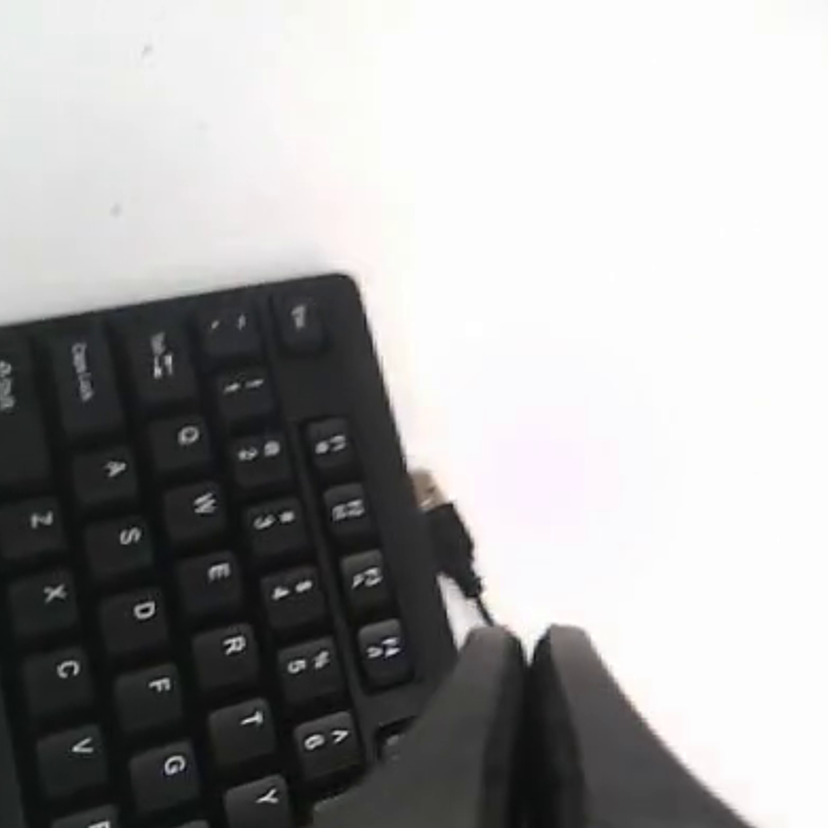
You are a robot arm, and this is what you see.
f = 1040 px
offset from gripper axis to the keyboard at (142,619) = left by 9 centimeters / down by 5 centimeters
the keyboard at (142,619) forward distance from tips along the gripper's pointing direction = 13 centimeters
